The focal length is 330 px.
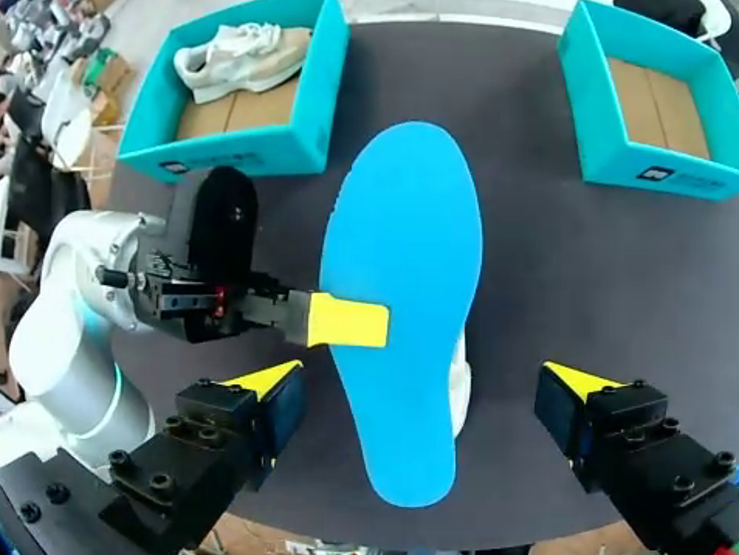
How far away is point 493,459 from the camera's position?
0.417 metres

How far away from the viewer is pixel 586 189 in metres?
0.413

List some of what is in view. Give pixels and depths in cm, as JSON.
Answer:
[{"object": "insole", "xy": [402, 286], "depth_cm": 17.0}]

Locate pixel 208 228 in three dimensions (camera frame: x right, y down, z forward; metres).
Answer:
(-0.101, -0.028, 0.183)

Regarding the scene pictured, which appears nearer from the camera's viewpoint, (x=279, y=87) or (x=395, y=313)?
(x=395, y=313)

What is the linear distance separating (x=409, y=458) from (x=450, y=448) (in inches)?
1.04

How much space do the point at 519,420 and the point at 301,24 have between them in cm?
76.0

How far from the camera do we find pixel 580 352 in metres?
0.404

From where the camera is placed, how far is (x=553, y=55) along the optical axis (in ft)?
1.413

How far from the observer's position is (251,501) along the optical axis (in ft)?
1.583

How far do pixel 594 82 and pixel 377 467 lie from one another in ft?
1.754

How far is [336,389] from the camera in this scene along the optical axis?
465 millimetres

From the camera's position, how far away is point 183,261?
0.171m

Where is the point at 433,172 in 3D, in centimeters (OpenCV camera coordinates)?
(3.5, -5.9, 17.5)

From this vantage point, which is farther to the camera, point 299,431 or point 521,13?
point 521,13

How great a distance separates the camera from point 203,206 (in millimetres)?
177

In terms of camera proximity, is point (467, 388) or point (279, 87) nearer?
point (467, 388)

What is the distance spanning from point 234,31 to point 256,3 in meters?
0.062
